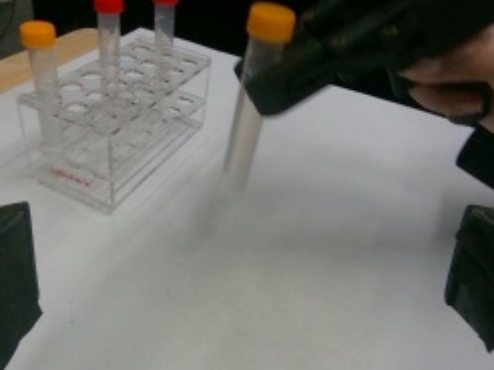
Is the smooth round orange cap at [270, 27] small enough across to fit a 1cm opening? no
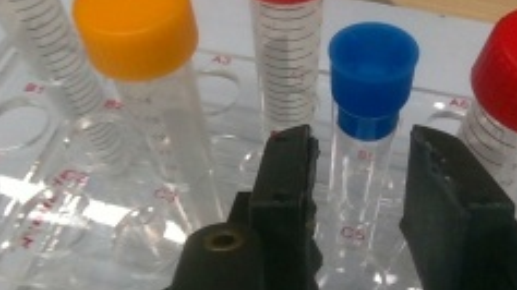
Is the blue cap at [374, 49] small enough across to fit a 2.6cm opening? yes
